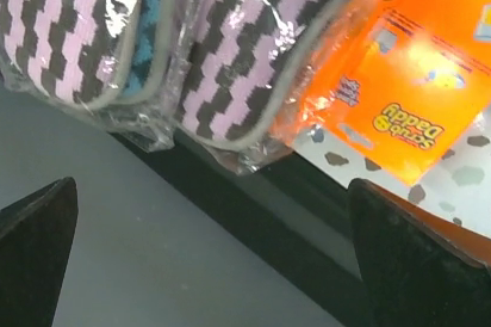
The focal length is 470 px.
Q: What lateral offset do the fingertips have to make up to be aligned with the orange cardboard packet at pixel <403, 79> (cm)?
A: right by 12.0 cm
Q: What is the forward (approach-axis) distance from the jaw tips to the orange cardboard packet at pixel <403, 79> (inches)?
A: 5.3 in
